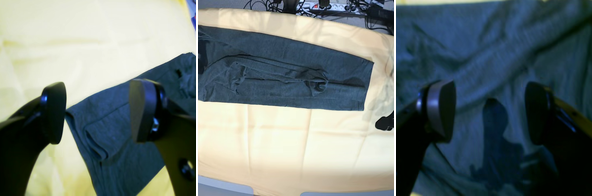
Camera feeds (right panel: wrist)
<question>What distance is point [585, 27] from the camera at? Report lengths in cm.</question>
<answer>17.4 cm</answer>
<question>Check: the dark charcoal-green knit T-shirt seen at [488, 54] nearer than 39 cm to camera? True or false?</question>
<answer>true</answer>
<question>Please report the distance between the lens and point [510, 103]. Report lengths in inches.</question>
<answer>7.1 in</answer>
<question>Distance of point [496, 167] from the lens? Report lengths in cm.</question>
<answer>17.6 cm</answer>
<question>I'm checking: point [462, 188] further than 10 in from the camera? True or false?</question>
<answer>false</answer>
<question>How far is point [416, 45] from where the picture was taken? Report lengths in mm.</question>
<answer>188 mm</answer>
